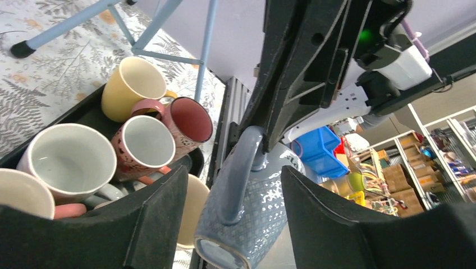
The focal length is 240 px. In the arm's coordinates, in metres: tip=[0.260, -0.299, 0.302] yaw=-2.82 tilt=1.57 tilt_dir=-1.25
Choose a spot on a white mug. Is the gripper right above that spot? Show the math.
White mug: pixel (25, 194)
Spot straight below the gripper: (235, 167)
Gap right in the picture ≈ -0.084 m
Gap up in the picture ≈ 0.024 m, after correcting for the viewing angle (in raw pixels, the point is below the landing spot)
Picture right, in the arm's axes = (cos(yaw), sin(yaw)) = (cos(-2.82), sin(-2.82)) = (-0.949, -0.316)
Picture up, in the arm's axes = (-sin(yaw), cos(yaw)) = (0.316, -0.949)
Move = gap right × picture right + gap up × picture up = -0.084 × (-0.949, -0.316) + 0.024 × (0.316, -0.949) = (0.087, 0.004) m
New position = tip + move = (0.260, -0.299) + (0.087, 0.004) = (0.347, -0.295) m
Distance to move = √(0.087² + 0.004²) = 0.087 m
Lined up (within 0.02 m)? 0.087 ≥ 0.02, so no
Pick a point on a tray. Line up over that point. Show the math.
Tray: pixel (85, 114)
Spot straight below the gripper: (235, 167)
Gap right in the picture ≈ -0.071 m
Gap up in the picture ≈ 0.197 m
Picture right, in the arm's axes = (cos(yaw), sin(yaw)) = (cos(-2.82), sin(-2.82)) = (-0.949, -0.316)
Picture up, in the arm's axes = (-sin(yaw), cos(yaw)) = (0.316, -0.949)
Move = gap right × picture right + gap up × picture up = -0.071 × (-0.949, -0.316) + 0.197 × (0.316, -0.949) = (0.130, -0.165) m
New position = tip + move = (0.260, -0.299) + (0.130, -0.165) = (0.390, -0.464) m
Distance to move = √(0.130² + (-0.165)²) = 0.210 m
Lined up before moving (within 0.02 m)? 0.210 ≥ 0.02, so no
